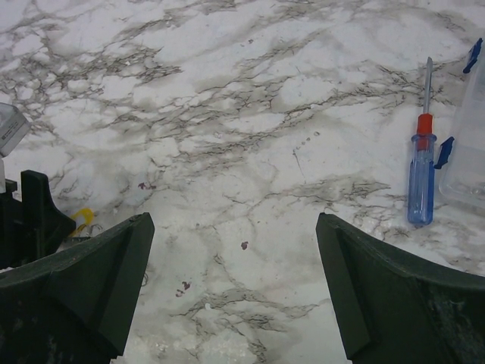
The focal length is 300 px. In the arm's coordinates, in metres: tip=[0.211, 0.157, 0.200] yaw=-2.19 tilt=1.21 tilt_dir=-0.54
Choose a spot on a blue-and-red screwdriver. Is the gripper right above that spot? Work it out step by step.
Blue-and-red screwdriver: pixel (420, 174)
Spot straight below the gripper: (275, 256)
Offset right in the picture ≈ 0.155 m
Offset up in the picture ≈ 0.076 m
Picture right, in the arm's axes = (cos(yaw), sin(yaw)) = (cos(-2.19), sin(-2.19)) = (-0.580, -0.814)
Picture up, in the arm's axes = (-sin(yaw), cos(yaw)) = (0.814, -0.580)
Move = offset right × picture right + offset up × picture up = 0.155 × (-0.580, -0.814) + 0.076 × (0.814, -0.580) = (-0.028, -0.170) m
New position = tip + move = (0.211, 0.157) + (-0.028, -0.170) = (0.183, -0.013) m
Distance to move = √((-0.028)² + (-0.170)²) = 0.172 m
Lined up (within 0.02 m)? 0.172 ≥ 0.02, so no
